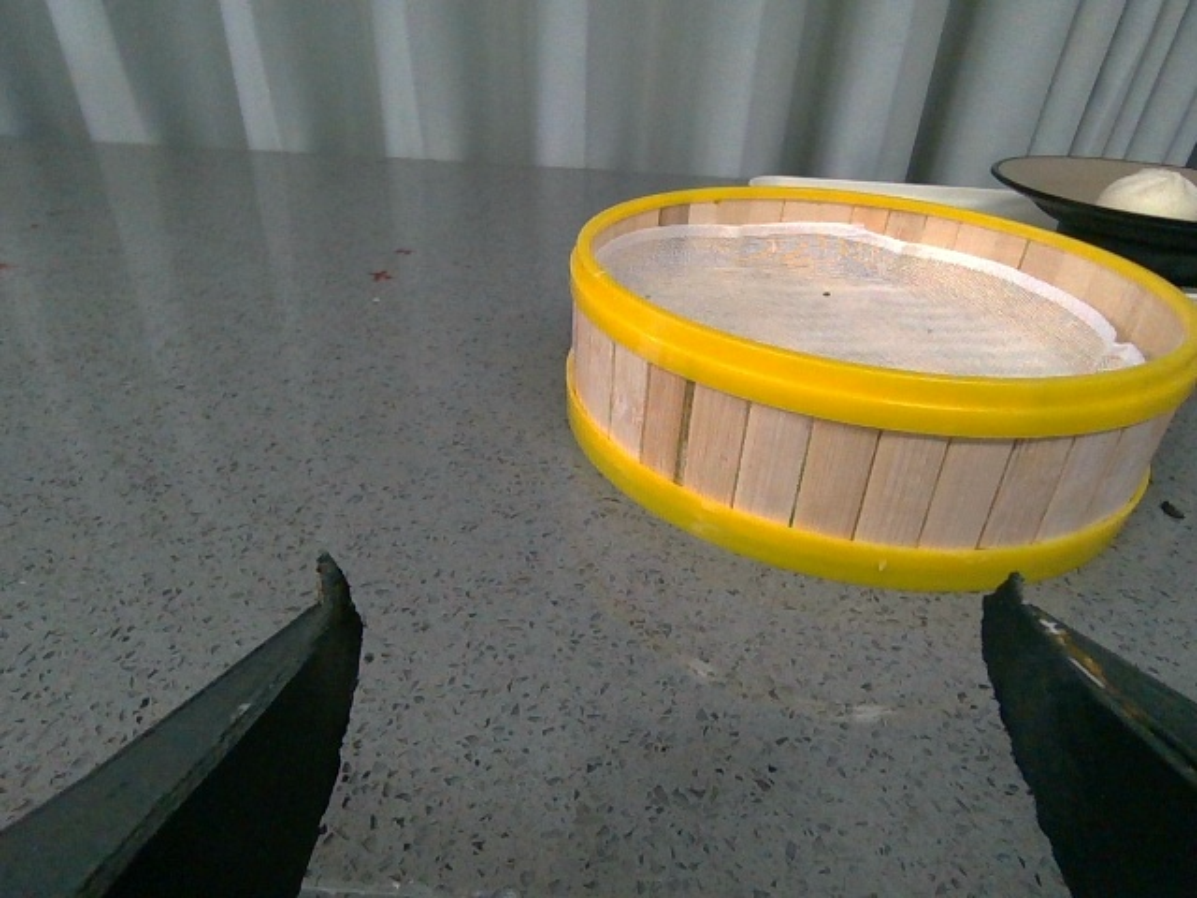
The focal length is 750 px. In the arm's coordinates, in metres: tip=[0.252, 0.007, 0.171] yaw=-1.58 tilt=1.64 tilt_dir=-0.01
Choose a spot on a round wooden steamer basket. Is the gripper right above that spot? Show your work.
Round wooden steamer basket: at (820, 466)
Spot straight below the gripper: below the picture
Gap right in the picture: about 0.053 m
Gap up in the picture: about 0.101 m
Picture right, in the arm's axes = (cos(yaw), sin(yaw)) = (cos(-1.58), sin(-1.58)) = (-0.009, -1.000)
Picture up, in the arm's axes = (-sin(yaw), cos(yaw)) = (1.000, -0.009)
Move = gap right * picture right + gap up * picture up = 0.053 * (-0.009, -1.000) + 0.101 * (1.000, -0.009) = (0.101, -0.054) m
New position = tip + move = (0.252, 0.007) + (0.101, -0.054) = (0.353, -0.047) m
Distance to move = sqrt(0.101^2 + (-0.054)^2) = 0.115 m
Lined up (within 0.02 m)? 0.115 >= 0.02, so no
